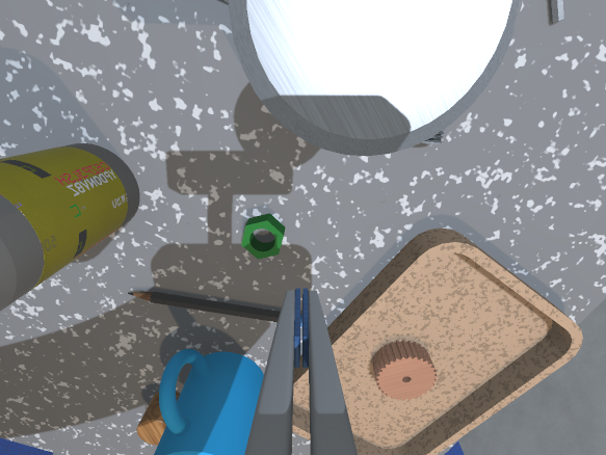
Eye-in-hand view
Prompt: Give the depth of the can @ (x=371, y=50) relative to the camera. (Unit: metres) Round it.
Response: 0.05

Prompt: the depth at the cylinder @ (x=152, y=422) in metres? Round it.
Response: 0.26

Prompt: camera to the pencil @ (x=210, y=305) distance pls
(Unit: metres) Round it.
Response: 0.23

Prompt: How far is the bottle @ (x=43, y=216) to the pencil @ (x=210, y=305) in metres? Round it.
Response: 0.13

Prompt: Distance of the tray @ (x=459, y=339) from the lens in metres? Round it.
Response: 0.25

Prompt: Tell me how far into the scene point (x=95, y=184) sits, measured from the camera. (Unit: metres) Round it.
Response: 0.17

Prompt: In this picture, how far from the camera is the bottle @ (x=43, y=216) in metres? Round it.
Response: 0.13

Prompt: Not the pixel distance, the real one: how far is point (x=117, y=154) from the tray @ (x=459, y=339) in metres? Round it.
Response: 0.28

